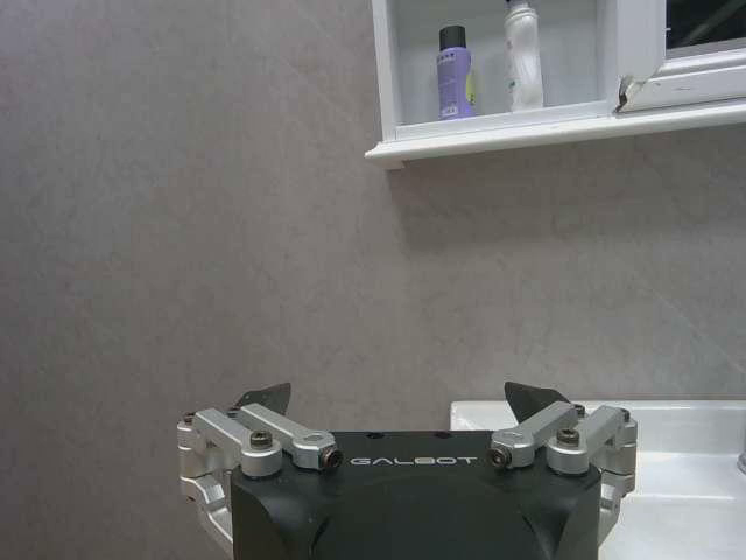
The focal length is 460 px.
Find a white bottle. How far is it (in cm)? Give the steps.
Position in the image: (523, 55)
Endpoints: (507, 56), (538, 54)
Size in pixels = sqrt((538 - 507)**2 + (56 - 54)**2) = 31 px
True size ~ 3.7 cm
Depth = focal length * true size / size in pixels = 460 * 3.7 / 31 = 54.9 cm
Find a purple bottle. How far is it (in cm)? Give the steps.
Position in the image: (455, 72)
Endpoints: (454, 26), (457, 118)
Size in pixels = sqrt((457 - 454)**2 + (118 - 26)**2) = 92 px
True size ~ 11.7 cm
Depth = focal length * true size / size in pixels = 460 * 11.7 / 92 = 58.5 cm
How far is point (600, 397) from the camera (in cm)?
67.0
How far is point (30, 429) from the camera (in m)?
0.90
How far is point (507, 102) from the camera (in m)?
0.64
